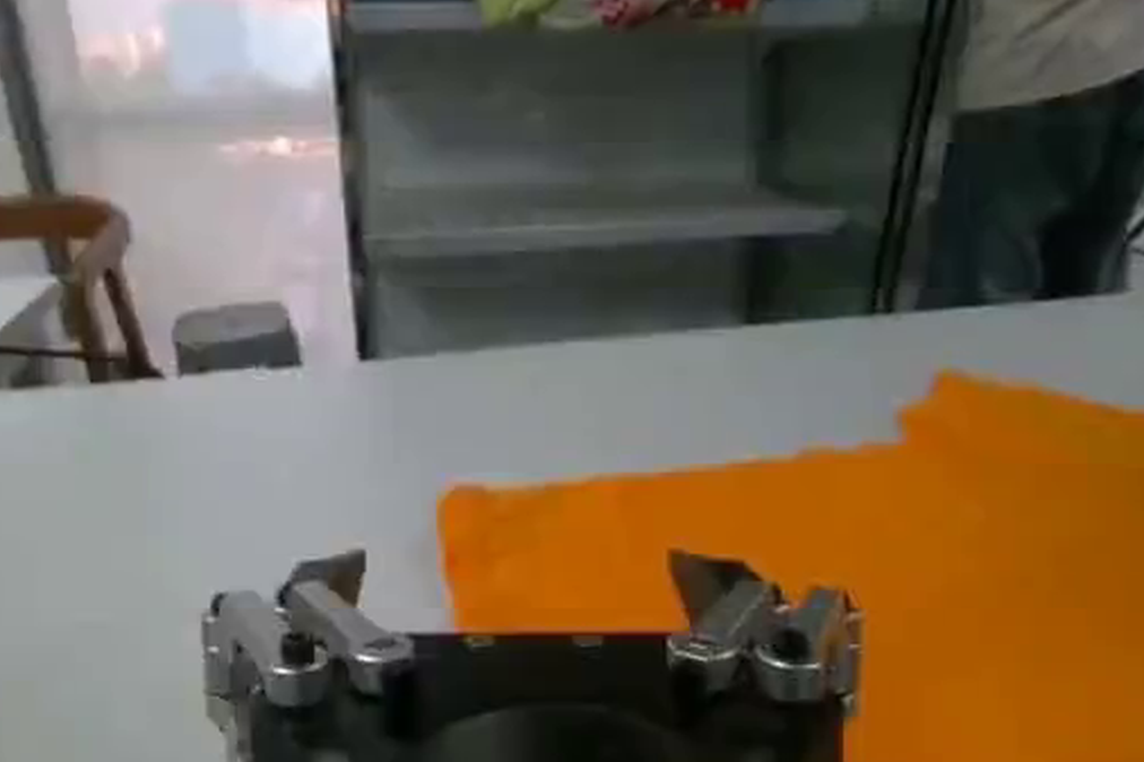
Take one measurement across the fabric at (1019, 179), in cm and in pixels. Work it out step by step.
Physical size ≈ 31.6 cm
Endpoints: (945, 167), (1139, 199)
Apparent size = sqrt((1139 - 945)^2 + (199 - 167)^2) = 197 px
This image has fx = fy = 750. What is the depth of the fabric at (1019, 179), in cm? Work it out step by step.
Depth = focal length * physical size / apparent size = 750 * 31.6 / 197 = 120.3 cm
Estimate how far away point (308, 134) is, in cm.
171.5
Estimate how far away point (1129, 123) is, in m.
1.20
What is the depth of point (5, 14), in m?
1.55
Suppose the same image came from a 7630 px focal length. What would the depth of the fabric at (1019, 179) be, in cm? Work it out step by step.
Depth = focal length * physical size / apparent size = 7630 * 31.6 / 197 = 1223.9 cm
